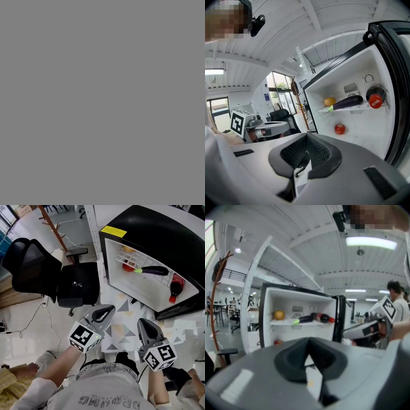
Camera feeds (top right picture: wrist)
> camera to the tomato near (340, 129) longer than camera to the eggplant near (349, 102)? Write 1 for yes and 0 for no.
1
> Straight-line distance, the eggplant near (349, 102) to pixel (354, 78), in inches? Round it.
approx. 7 in
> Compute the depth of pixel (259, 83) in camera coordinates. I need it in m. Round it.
approx. 2.22 m
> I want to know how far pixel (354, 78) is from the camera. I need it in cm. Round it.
approx. 28 cm
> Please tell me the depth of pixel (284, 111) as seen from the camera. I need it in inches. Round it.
approx. 40 in
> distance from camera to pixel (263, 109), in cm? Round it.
approx. 281 cm
